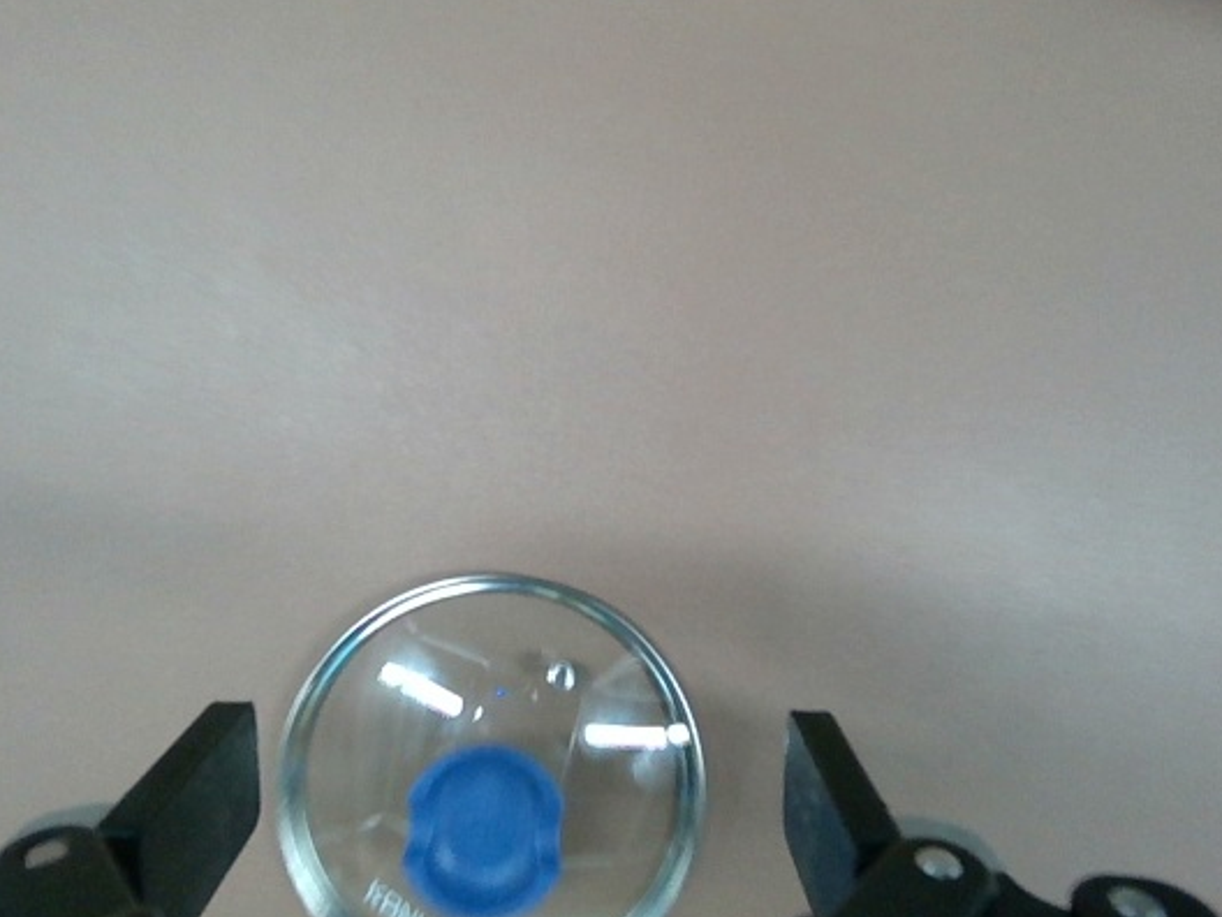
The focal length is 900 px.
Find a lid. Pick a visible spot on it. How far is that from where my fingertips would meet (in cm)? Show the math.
Where the fingertips would meet: at (522, 761), depth ≈ 16.4 cm
Lid: at (491, 804), depth ≈ 31.0 cm
Ahead = object depth − fingertip depth = 31.0 − 16.4 = 14.6 cm
Right of the fingertips ≈ -2.0 cm
Down from the fingertips ≈ 7.1 cm
Distance = √(ahead² + right² + down²) = √(14.6² + (-2.0)² + 7.1²) = 16.4 cm
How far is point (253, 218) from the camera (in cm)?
37.4
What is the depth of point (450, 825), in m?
0.31
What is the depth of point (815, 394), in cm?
37.9
